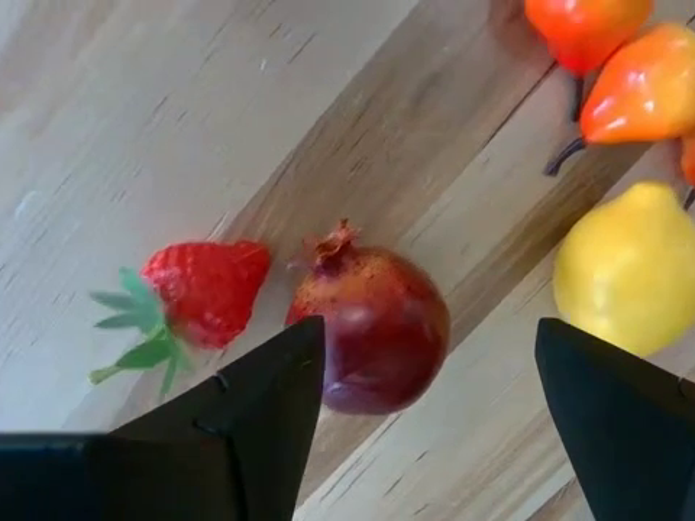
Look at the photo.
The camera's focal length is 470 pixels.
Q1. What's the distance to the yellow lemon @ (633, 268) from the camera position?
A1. I'd estimate 125 mm.

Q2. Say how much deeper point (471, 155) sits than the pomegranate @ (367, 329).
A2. Around 29 mm, I think.

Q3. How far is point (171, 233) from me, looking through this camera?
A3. 145 mm.

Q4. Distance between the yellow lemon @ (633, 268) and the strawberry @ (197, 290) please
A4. That's roughly 120 mm.

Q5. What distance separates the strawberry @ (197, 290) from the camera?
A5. 126 mm, roughly.

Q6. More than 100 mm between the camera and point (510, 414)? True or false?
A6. True.

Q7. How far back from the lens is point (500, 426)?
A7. 182 mm, roughly.

